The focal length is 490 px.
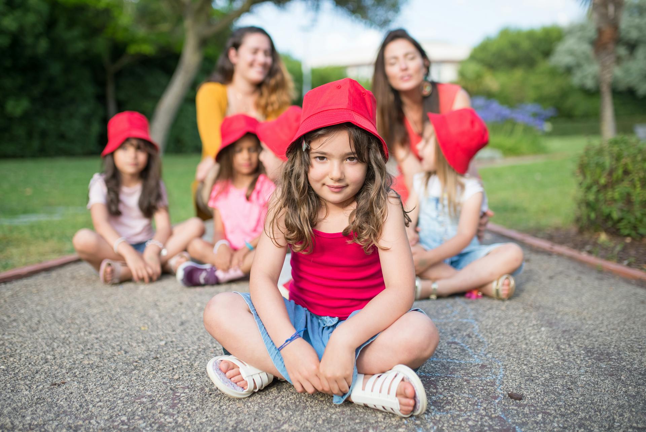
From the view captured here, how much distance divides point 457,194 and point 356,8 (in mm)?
11775

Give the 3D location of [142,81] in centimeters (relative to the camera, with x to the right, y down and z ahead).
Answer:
(-636, -473, 1712)

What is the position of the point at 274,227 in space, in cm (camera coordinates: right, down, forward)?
(-19, 4, 186)

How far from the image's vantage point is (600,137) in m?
20.8

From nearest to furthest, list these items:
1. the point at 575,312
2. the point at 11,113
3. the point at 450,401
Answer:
the point at 450,401 → the point at 575,312 → the point at 11,113

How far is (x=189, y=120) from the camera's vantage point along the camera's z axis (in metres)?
18.2

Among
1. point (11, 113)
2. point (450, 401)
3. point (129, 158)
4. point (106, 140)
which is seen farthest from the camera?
point (106, 140)

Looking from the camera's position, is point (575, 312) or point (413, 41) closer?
point (575, 312)

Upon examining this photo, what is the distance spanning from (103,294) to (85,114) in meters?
14.0

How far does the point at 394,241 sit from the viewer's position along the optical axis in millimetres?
1778

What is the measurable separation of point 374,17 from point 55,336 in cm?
1310

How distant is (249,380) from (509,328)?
139 centimetres

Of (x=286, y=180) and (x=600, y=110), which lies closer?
(x=286, y=180)

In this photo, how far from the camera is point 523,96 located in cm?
2820

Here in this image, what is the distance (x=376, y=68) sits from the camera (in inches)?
147

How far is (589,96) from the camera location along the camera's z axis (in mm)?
28531

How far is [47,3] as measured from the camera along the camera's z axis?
13320 millimetres

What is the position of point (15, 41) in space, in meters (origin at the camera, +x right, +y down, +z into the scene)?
(-7.91, -4.49, 12.52)

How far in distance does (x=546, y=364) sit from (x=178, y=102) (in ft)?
40.6

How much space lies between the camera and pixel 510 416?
5.35ft

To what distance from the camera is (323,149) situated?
69.5 inches

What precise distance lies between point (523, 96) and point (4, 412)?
99.7ft

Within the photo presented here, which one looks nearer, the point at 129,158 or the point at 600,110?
the point at 129,158
